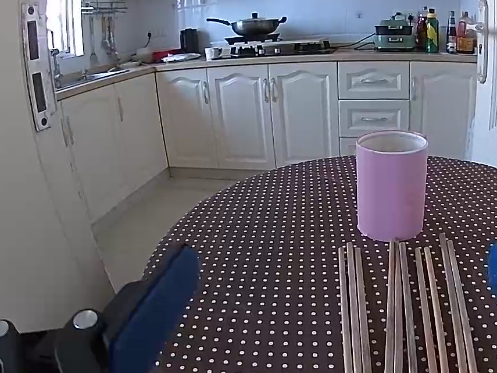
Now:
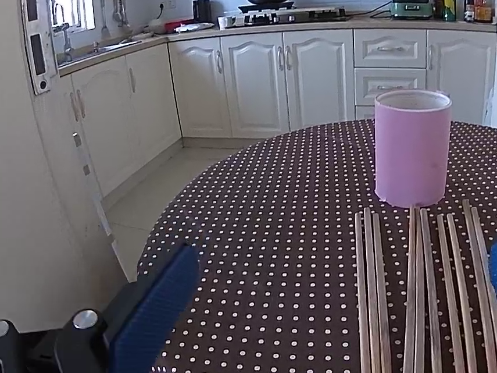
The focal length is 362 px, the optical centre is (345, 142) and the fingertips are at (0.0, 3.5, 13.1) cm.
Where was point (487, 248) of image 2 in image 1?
[462, 277]
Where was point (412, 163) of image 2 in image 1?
[391, 201]
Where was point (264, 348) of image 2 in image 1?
[257, 370]
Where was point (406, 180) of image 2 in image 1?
[386, 216]
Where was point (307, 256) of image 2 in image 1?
[295, 287]
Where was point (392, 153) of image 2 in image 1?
[373, 191]
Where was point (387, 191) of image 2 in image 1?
[368, 226]
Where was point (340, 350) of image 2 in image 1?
[327, 371]
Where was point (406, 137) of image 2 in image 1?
[385, 176]
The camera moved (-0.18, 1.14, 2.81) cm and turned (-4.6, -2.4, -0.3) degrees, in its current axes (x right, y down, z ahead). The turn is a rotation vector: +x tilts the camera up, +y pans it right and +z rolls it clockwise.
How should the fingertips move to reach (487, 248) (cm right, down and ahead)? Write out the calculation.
In image 1: (462, 277)
Lens distortion: too large to triangulate
Depth by eye: about 29.5 cm
Right of the camera: about 12.7 cm
Down from the camera: about 9.4 cm
Offset = (right, down, depth) - fingertips = (12.7, 9.4, 29.5) - (0.0, 3.5, 13.1) = (12.7, 5.9, 16.4) cm
Between the fingers? no
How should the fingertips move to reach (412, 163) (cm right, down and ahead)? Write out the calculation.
In image 1: (391, 201)
Lens distortion: small
Corrected for the turn = (391, 201) rotated by (4.6, 2.4, 0.3) degrees = (406, 172)
Shift in y = 172 - 163 = 9 px, too small to triangulate
Depth by eye: about 34.8 cm
Right of the camera = (x - centre x) * depth / focal length = (412 - 345) * 34.8 / 362 = 6.4 cm
Down from the camera = (y - centre y) * depth / focal length = (163 - 142) * 34.8 / 362 = 2.0 cm
Offset = (right, down, depth) - fingertips = (6.4, 2.0, 34.8) - (0.0, 3.5, 13.1) = (6.4, -1.5, 21.7) cm
Between the fingers? no
